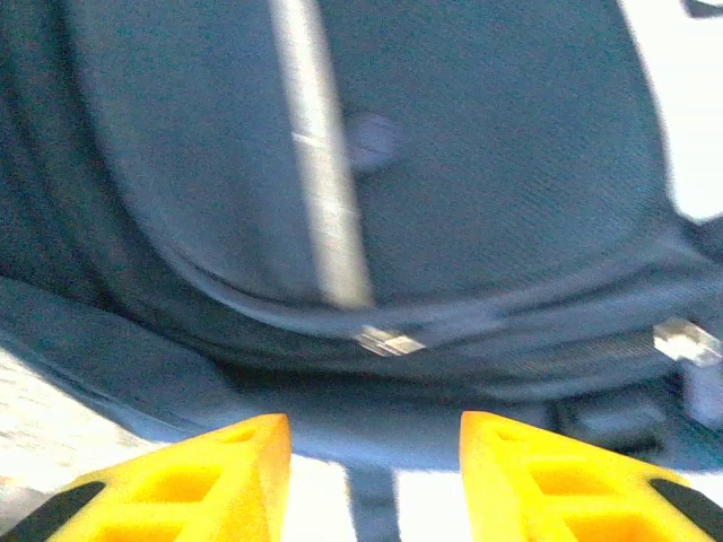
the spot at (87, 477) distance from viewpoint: 0.067m
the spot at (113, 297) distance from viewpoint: 0.145m
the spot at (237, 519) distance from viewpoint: 0.062m
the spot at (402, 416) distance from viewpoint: 0.151m
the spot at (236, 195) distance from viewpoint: 0.132m
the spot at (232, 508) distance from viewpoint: 0.060m
